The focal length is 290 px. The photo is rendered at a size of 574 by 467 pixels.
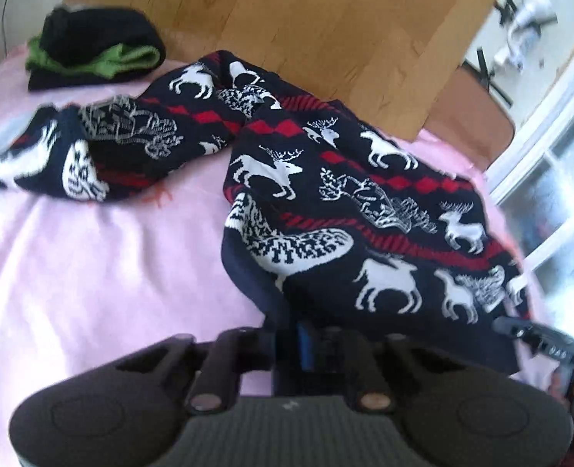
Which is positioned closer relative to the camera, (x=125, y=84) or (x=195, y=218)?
(x=195, y=218)

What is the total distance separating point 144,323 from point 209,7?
463 millimetres

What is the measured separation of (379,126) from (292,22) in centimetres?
28.3

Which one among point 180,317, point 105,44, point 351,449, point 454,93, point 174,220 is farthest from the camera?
point 454,93

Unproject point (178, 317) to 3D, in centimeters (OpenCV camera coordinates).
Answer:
(-6.7, 5.1, 16.4)

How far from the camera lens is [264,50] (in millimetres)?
424

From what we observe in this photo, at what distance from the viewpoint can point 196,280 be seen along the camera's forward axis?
0.604 ft

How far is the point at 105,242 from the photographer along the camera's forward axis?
169 millimetres

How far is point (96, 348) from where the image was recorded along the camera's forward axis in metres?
0.13

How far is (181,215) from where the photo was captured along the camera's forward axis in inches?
8.32

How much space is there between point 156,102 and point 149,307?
0.19 meters

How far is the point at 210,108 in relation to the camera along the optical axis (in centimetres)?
26.0

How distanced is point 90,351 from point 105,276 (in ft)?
0.17

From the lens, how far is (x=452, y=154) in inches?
24.10

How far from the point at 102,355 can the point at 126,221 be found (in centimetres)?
9.7

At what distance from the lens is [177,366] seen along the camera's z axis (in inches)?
2.91

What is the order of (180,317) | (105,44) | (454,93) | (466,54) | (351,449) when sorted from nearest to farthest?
1. (351,449)
2. (180,317)
3. (105,44)
4. (466,54)
5. (454,93)

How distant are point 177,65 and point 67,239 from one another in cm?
37.4

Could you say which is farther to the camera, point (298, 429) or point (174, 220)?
point (174, 220)

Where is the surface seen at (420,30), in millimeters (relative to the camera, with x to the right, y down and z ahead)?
(246, -382, 396)

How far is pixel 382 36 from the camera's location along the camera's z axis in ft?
1.35

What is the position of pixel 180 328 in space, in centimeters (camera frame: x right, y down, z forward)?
(-6.5, 5.7, 16.0)
